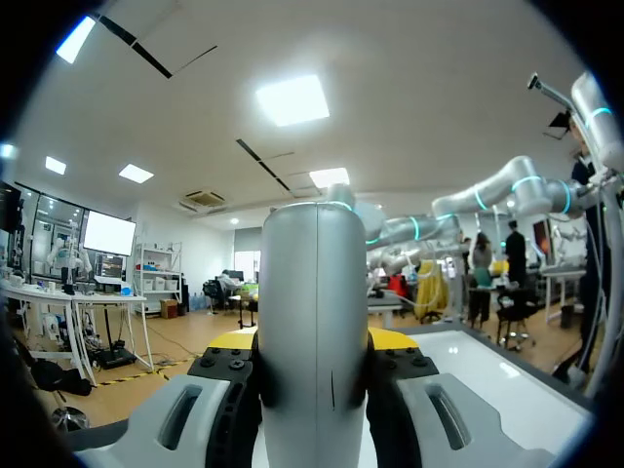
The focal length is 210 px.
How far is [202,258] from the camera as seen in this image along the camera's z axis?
4851 mm

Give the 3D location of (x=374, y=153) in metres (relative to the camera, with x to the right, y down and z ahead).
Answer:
(0.818, -1.246, 2.658)

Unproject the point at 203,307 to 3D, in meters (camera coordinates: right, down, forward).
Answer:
(-2.936, 1.709, 4.563)

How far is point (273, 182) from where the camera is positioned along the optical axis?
3.51 metres

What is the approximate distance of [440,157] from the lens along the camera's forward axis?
8.400ft

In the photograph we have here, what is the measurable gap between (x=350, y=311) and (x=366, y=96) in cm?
220.3

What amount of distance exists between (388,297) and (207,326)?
3232 mm

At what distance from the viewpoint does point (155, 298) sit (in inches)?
130.54

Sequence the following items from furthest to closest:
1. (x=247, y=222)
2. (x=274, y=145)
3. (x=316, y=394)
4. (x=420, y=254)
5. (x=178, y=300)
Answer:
(x=247, y=222), (x=178, y=300), (x=274, y=145), (x=420, y=254), (x=316, y=394)

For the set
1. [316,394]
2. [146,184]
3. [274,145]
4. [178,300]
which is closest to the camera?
[316,394]

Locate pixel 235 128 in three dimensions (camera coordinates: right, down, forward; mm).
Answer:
(-948, -1318, 2006)

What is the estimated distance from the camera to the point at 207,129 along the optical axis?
1917 millimetres

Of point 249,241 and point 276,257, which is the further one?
point 249,241

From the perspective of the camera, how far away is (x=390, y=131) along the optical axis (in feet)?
7.08

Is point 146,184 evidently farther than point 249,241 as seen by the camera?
No

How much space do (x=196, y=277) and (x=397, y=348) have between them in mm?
5575

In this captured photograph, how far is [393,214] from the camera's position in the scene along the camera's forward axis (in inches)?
190.80

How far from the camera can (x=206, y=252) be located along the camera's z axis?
4.98m

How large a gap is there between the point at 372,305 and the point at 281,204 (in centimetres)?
336.0

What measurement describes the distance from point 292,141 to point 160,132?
1.76 metres

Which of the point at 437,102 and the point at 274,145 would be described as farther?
the point at 274,145

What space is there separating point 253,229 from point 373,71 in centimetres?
499.3

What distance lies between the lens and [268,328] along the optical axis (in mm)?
78
